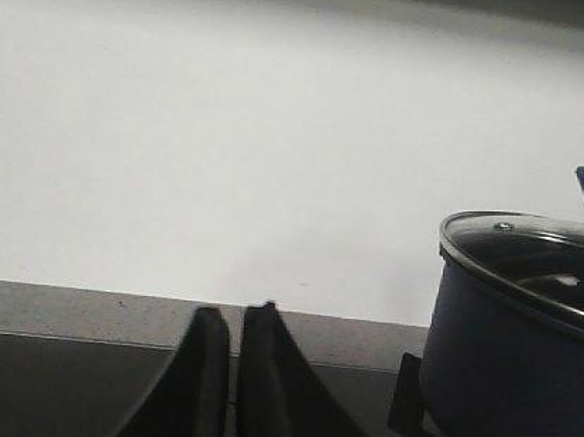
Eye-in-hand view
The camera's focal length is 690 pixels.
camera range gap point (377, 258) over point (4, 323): 11.7cm
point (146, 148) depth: 55.6cm
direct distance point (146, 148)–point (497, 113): 29.7cm
